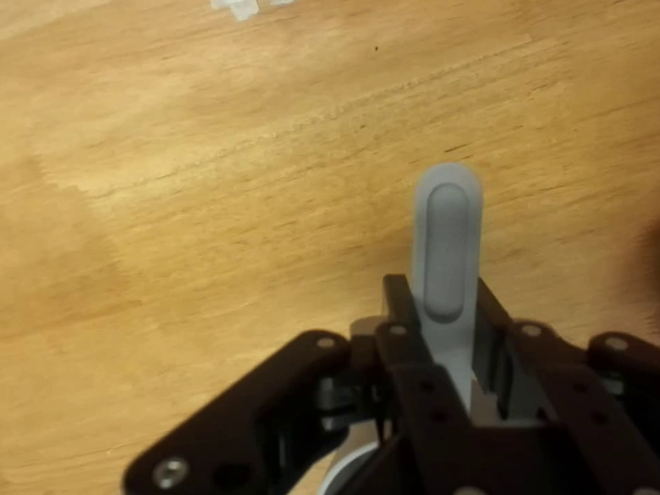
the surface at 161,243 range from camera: 11 in
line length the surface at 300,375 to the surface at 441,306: 2 in
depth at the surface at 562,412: 4 in
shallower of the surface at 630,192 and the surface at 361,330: the surface at 361,330
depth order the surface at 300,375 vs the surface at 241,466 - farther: the surface at 300,375
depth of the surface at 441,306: 6 in
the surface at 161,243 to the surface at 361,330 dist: 7 in
